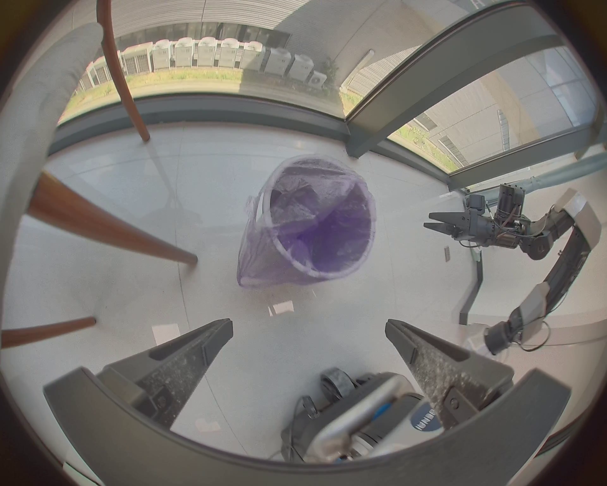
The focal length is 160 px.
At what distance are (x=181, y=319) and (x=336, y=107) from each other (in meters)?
0.90

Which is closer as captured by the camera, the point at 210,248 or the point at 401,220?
the point at 210,248

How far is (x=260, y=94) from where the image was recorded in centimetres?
44.6

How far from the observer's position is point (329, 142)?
2.074ft

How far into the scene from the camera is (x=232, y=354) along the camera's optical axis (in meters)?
0.38

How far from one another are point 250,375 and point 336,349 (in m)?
0.31

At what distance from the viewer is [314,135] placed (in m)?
0.60

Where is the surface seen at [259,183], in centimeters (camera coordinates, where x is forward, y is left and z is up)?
(48.0, 13.8, 18.7)

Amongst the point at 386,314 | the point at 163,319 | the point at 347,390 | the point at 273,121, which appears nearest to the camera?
the point at 163,319

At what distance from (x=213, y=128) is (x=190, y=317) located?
1.868ft

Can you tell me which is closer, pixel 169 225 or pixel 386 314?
pixel 169 225

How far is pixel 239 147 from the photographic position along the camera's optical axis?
0.46 meters

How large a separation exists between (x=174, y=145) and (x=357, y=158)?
28.64 inches

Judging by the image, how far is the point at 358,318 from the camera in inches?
23.06

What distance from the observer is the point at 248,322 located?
0.42 m

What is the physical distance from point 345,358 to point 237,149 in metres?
0.82

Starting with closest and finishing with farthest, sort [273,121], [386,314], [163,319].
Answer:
1. [163,319]
2. [273,121]
3. [386,314]

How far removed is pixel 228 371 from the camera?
1.213ft

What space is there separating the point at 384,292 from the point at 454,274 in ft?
3.57

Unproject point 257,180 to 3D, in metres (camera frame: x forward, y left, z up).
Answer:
(0.479, 0.144, 0.196)

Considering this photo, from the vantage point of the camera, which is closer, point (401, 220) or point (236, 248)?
point (236, 248)

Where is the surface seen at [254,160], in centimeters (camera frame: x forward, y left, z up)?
(48.0, 16.0, 26.6)

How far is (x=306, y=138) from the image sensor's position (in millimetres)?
582
